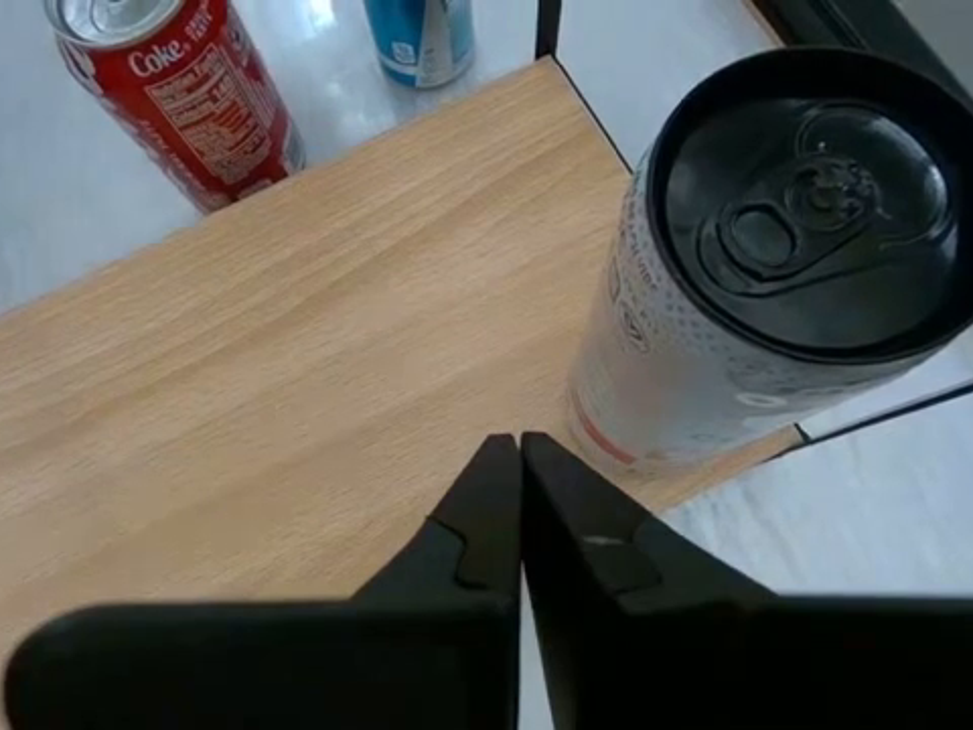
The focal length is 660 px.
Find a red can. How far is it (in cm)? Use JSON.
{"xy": [159, 53], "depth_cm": 22.3}
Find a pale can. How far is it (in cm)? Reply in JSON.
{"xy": [815, 244], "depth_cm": 10.6}
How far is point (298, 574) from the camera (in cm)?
24.6
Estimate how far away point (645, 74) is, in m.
0.342
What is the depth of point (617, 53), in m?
0.347
